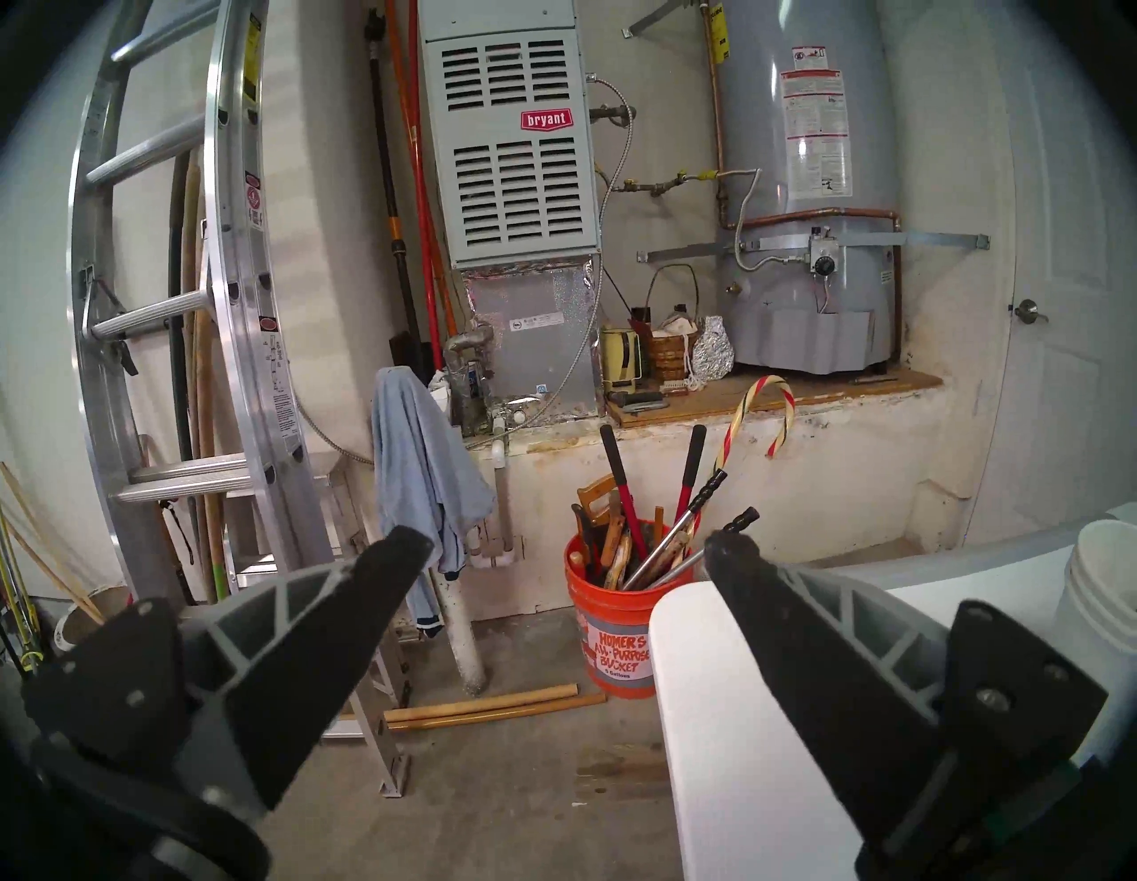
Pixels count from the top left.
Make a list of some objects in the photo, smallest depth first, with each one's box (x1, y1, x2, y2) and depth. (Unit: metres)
blue cloth: [372, 367, 495, 635]; 0.810 m
orange bucket: [564, 535, 693, 699]; 0.950 m
gray water heater: [718, 0, 898, 374]; 1.047 m
wooden stick: [600, 513, 625, 569]; 1.066 m
wicker basket: [648, 331, 701, 381]; 1.409 m
crumpled aluminum foil: [691, 315, 734, 383]; 1.469 m

